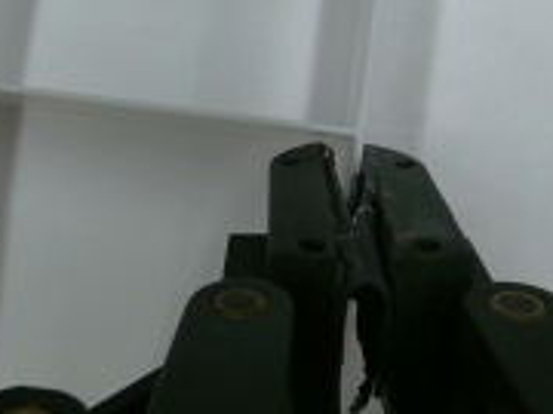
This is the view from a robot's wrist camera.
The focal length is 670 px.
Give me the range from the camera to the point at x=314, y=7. 176 mm
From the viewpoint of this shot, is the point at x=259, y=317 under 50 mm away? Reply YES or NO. NO
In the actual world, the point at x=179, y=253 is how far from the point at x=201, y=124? 35 mm
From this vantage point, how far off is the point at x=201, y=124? 179 mm
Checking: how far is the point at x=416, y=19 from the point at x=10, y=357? 143 mm
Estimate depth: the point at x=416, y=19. 176 mm
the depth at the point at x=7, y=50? 178 mm
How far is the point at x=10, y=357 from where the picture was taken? 183 mm
